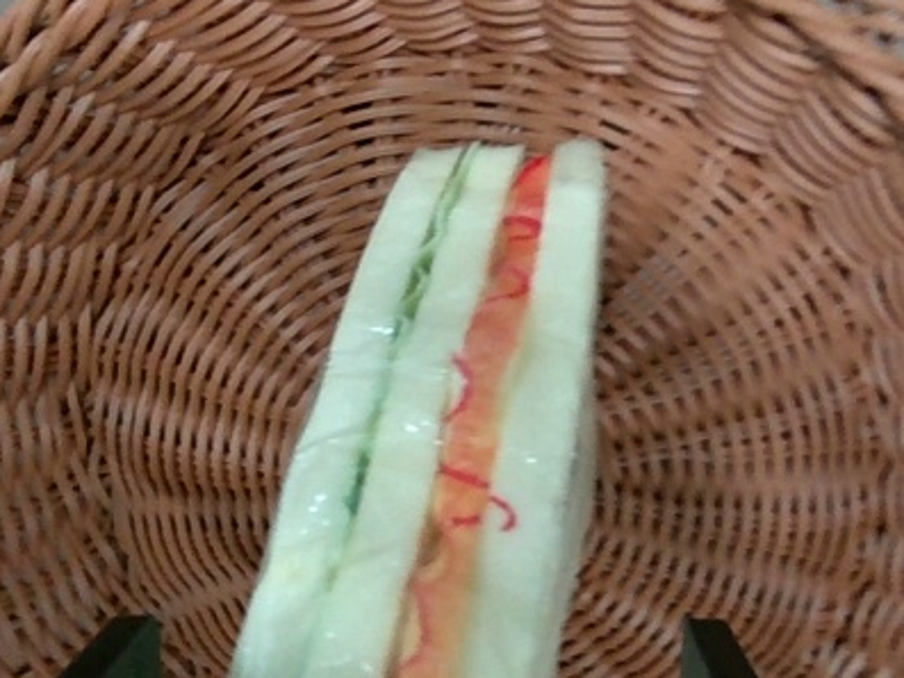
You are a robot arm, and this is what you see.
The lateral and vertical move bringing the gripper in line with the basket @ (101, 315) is 9.6 centimetres left and 4.7 centimetres up.
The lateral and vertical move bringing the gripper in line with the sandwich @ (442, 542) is 0.3 centimetres right and 2.1 centimetres up.
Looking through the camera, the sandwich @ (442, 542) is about 15.0 centimetres away.
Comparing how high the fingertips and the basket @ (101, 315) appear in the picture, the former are lower.
